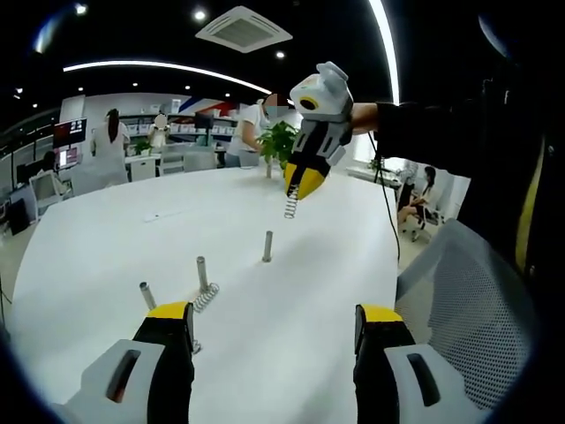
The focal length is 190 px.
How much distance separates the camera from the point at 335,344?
0.185m

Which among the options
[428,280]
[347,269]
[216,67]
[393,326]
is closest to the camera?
[393,326]

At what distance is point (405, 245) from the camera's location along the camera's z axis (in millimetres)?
2299

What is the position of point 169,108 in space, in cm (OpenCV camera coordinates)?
(-315.5, -324.6, 402.6)

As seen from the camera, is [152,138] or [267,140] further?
[152,138]

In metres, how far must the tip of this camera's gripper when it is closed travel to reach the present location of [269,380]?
0.108

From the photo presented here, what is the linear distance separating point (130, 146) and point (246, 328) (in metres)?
5.409

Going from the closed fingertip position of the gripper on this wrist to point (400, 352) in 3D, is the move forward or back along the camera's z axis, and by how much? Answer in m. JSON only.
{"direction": "back", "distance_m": 0.062}

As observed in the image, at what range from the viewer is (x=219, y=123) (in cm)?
515.0

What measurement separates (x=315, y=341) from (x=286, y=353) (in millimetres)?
41

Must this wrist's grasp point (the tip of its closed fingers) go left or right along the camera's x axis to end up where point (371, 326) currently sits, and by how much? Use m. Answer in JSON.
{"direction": "right", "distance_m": 0.049}

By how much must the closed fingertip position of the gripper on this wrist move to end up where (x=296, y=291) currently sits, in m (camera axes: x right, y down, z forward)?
(0.025, 0.053, 0.159)

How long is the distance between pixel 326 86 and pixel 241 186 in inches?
27.76

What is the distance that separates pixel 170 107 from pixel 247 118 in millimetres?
4568

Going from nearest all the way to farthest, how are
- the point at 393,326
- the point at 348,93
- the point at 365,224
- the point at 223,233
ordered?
the point at 393,326, the point at 348,93, the point at 223,233, the point at 365,224

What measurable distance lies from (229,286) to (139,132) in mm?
5581

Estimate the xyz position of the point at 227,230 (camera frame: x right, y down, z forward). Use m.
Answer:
(-0.120, 0.026, 0.433)

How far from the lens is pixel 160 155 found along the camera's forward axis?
2551 millimetres

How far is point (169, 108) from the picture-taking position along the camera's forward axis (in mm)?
4046

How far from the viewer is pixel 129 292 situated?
20.0cm

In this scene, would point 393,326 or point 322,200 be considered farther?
point 322,200

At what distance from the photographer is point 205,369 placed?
137 mm

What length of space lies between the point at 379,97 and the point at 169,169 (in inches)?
201.72

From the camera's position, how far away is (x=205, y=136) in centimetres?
369.6

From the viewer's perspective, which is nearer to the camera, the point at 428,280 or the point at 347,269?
the point at 428,280

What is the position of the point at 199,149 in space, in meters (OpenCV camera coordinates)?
(-1.250, -1.129, 2.668)

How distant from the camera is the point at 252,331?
0.198 m
